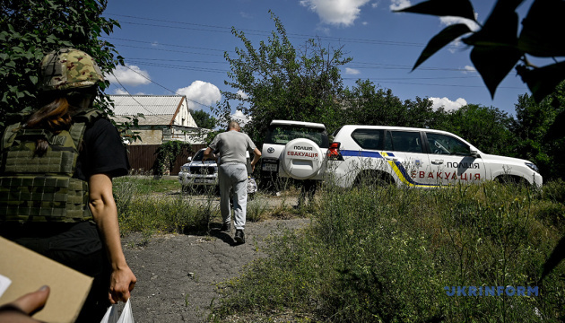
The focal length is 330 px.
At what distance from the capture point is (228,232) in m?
5.46

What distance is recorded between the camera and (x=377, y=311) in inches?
92.4

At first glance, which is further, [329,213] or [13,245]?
[329,213]

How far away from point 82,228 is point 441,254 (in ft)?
9.86

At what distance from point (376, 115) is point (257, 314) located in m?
15.9

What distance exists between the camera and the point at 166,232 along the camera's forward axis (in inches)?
211

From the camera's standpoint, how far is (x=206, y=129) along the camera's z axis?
15.8 m

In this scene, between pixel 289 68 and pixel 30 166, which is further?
pixel 289 68

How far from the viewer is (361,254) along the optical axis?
2850mm

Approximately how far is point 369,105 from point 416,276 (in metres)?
15.9

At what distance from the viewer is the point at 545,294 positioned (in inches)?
91.9

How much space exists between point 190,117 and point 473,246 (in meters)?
47.7

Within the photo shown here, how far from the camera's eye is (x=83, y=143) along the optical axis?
159 centimetres

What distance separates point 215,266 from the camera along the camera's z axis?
13.6 ft

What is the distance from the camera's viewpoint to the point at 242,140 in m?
5.29

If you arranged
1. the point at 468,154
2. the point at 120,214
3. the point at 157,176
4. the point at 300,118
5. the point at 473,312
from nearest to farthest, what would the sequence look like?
the point at 473,312 < the point at 120,214 < the point at 468,154 < the point at 300,118 < the point at 157,176

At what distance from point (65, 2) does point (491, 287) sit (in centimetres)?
502

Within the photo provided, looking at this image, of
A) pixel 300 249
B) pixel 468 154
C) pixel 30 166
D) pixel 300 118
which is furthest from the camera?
pixel 300 118

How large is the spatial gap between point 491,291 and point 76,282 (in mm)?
2505

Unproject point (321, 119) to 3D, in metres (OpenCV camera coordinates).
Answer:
(1.48, -1.58, 12.53)

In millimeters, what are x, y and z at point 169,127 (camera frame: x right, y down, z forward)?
(-9583, -2841, 27969)

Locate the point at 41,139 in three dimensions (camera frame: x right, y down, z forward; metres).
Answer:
(-1.09, -0.10, 1.50)

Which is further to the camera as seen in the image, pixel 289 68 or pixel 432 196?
pixel 289 68
